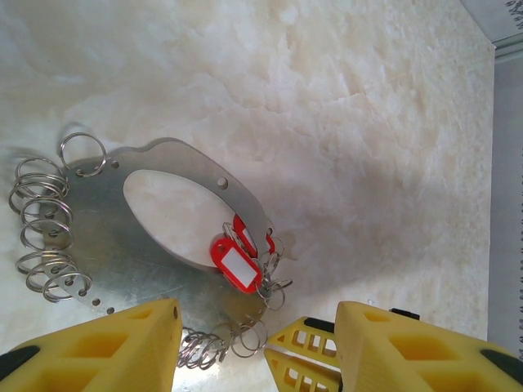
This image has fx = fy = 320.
Based on the image, should the gripper go right or left to steer clear of the smaller tag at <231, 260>?
right
Does a forward translation of 6 cm leave the gripper's fingertips short of the point level with the curved silvery metal plate at <129, 267>? Return a boolean.
true
Is the robot hand farther left than the curved silvery metal plate at <129, 267>? Return a boolean.
false
